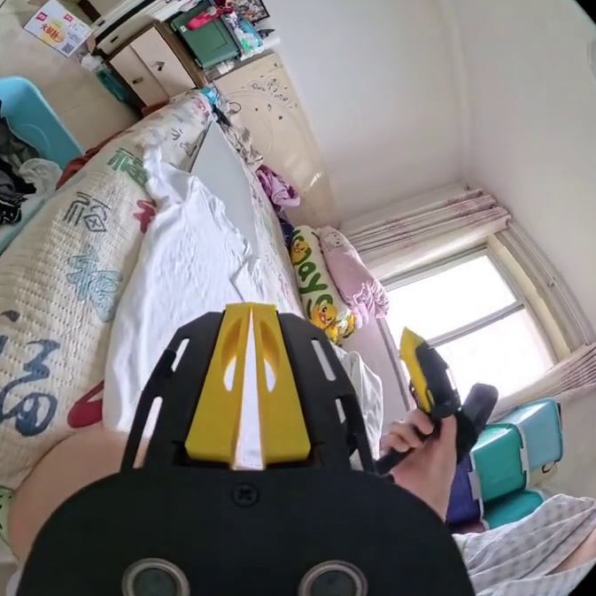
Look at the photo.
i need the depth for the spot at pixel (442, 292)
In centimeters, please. 311.6 centimeters, roughly.
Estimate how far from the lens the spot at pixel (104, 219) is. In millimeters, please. Somewhere near 347 millimeters.
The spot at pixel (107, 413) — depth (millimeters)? Maybe 222 millimeters.
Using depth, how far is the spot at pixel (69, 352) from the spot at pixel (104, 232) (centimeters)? I get 23.0 centimeters.
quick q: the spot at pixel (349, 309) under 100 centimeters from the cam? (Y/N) N
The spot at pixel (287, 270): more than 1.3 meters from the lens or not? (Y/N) Y
